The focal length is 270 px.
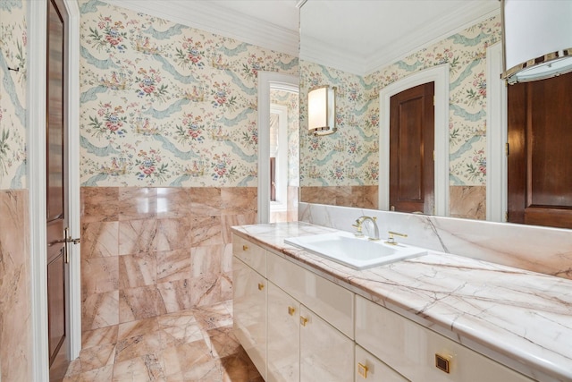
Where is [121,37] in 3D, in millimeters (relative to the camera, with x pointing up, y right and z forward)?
(1247, -1338, 2223)

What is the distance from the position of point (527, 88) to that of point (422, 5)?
0.72 meters

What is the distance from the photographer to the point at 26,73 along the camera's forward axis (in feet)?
3.56

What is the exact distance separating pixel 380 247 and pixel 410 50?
1.08 m

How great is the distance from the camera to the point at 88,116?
2119 millimetres

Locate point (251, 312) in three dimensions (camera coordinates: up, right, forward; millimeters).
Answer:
(-749, -212, 1688)

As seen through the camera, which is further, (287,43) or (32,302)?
(287,43)

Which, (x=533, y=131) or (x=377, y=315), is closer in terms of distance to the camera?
(x=377, y=315)

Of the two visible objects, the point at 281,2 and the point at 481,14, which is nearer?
the point at 481,14

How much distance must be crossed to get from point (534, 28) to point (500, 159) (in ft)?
1.54

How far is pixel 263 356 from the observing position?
60.5 inches

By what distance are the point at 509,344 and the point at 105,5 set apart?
3.04 metres

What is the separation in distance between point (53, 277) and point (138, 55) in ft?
5.87

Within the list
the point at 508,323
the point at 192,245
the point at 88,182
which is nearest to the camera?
the point at 508,323

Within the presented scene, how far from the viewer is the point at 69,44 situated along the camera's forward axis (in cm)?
181

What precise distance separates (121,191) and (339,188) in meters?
1.75

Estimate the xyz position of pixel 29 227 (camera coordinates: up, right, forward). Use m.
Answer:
(-0.15, -1.03, 1.10)

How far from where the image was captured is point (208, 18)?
2531 mm

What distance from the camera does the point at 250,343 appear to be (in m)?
1.70

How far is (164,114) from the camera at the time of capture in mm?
2385

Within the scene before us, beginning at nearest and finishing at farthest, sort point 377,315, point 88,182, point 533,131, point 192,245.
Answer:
point 377,315 → point 533,131 → point 88,182 → point 192,245

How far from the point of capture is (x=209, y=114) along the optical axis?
2.59 meters

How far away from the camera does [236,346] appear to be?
1.99 metres
